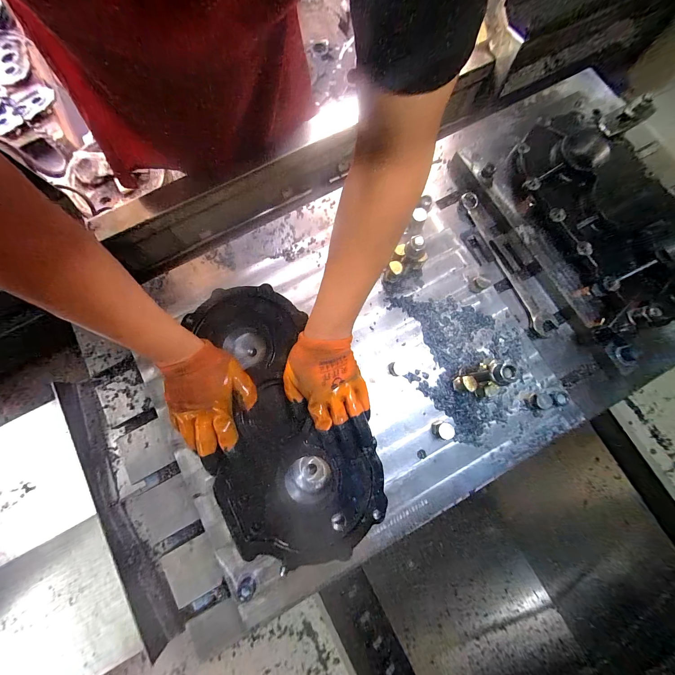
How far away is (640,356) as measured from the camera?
448 mm

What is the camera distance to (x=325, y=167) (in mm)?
797

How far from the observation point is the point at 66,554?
54.4 centimetres

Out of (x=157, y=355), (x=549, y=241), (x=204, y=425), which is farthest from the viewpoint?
(x=549, y=241)

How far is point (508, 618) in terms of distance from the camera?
2.416ft

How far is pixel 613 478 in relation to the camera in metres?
0.802

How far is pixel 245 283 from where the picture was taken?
534 millimetres

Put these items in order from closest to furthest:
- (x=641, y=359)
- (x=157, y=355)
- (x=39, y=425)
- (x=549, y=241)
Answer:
1. (x=157, y=355)
2. (x=641, y=359)
3. (x=549, y=241)
4. (x=39, y=425)

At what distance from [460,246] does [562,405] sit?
311mm

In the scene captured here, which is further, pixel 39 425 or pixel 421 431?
pixel 39 425

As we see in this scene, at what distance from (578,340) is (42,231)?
0.758 m

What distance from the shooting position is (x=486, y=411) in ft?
1.507

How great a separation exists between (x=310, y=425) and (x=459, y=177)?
0.558 m

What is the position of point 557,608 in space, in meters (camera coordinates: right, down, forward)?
(0.556, 0.684, 0.721)

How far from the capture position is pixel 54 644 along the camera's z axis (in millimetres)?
534

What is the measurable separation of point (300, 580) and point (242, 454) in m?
0.198

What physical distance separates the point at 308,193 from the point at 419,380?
2.030 feet

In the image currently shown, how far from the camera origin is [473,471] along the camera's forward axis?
0.443 meters

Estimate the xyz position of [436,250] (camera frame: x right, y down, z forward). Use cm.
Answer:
(18.3, -16.1, 52.8)

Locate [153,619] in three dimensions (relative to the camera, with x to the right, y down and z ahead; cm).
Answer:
(-33.9, 52.0, 52.7)

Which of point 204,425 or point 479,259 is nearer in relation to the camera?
point 204,425

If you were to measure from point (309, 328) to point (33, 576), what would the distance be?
0.720 m

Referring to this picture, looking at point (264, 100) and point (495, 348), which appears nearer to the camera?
point (495, 348)
